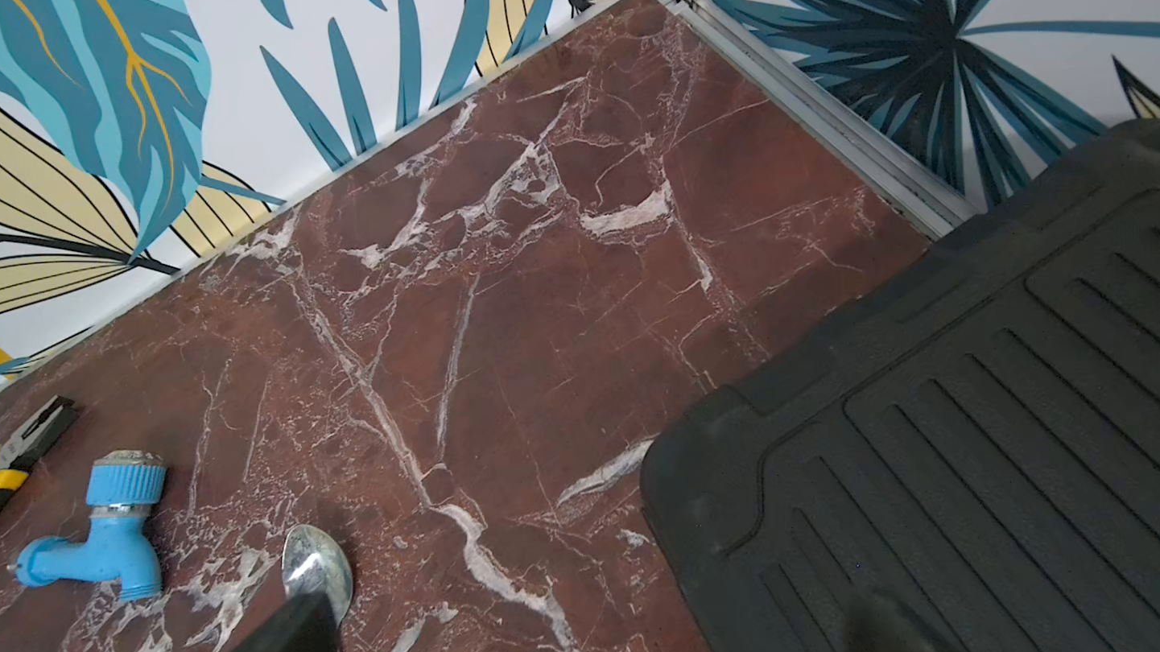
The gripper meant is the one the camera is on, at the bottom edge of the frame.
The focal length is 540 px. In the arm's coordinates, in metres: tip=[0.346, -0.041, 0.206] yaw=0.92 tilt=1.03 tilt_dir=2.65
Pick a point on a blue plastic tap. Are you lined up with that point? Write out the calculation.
Blue plastic tap: pixel (112, 555)
Spot straight below the gripper: (695, 644)
Gap right in the image: about -0.341 m
Gap up in the image: about 0.042 m
Image right, in the arm's axes = (cos(yaw), sin(yaw)) = (cos(0.92), sin(0.92)) = (0.606, 0.796)
Image up, in the arm's axes = (-sin(yaw), cos(yaw)) = (-0.796, 0.606)
Move = gap right * image right + gap up * image up = -0.341 * (0.606, 0.796) + 0.042 * (-0.796, 0.606) = (-0.240, -0.246) m
New position = tip + move = (0.346, -0.041) + (-0.240, -0.246) = (0.106, -0.287) m
Length of the move = sqrt((-0.240)^2 + (-0.246)^2) = 0.344 m
Lined up (within 0.02 m)? 0.344 >= 0.02, so no
